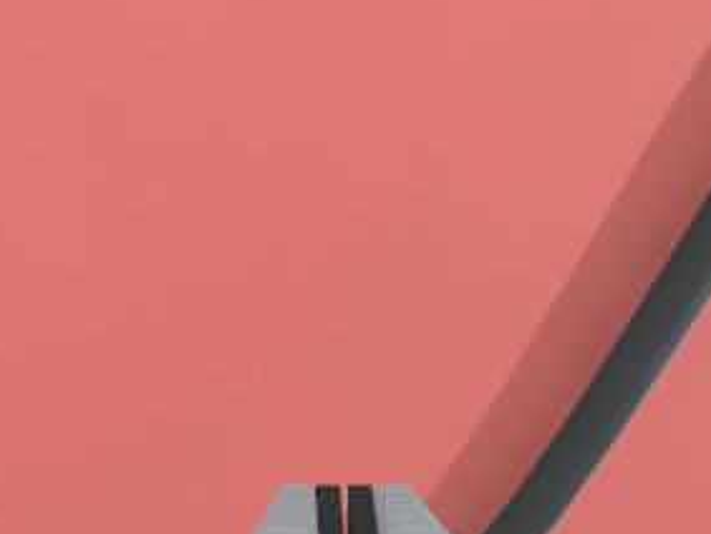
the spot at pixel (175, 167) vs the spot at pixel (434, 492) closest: spot at pixel (175, 167)
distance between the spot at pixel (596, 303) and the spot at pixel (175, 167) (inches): 2.0
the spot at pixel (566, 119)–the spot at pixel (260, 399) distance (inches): 1.7
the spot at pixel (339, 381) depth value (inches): 5.9
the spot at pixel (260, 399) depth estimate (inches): 5.8
